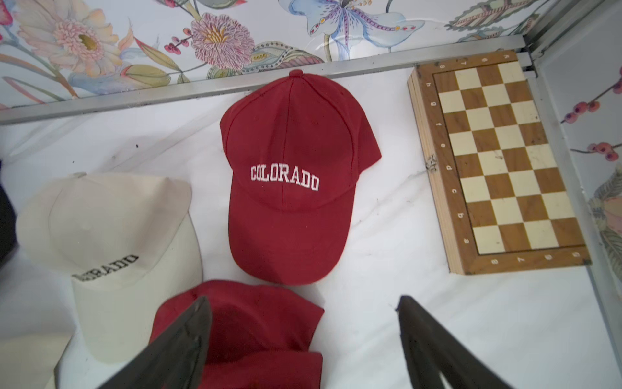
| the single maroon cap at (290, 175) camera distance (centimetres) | 22.9 |
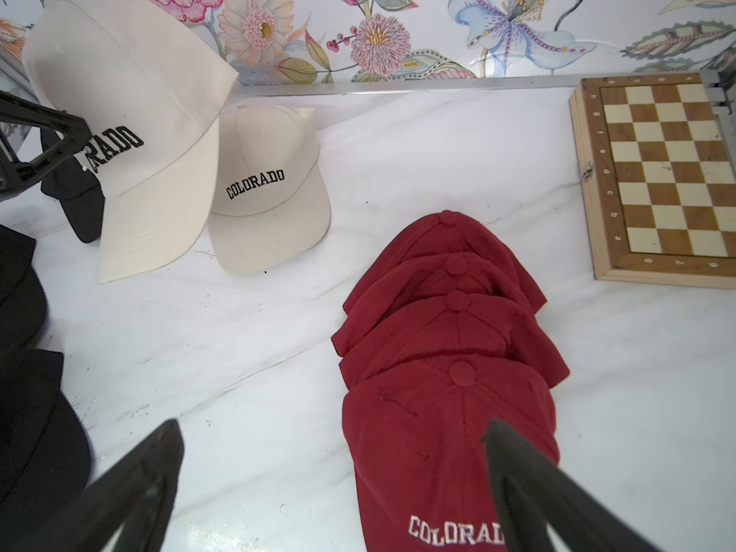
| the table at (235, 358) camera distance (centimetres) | 36.5 |
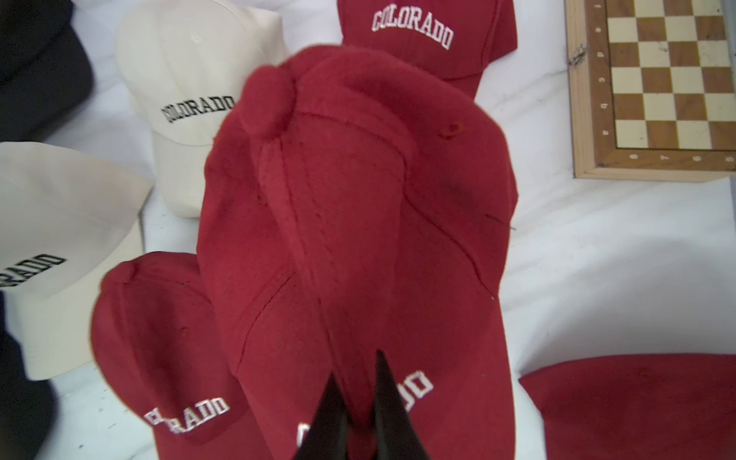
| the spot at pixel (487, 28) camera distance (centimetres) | 25.5 |
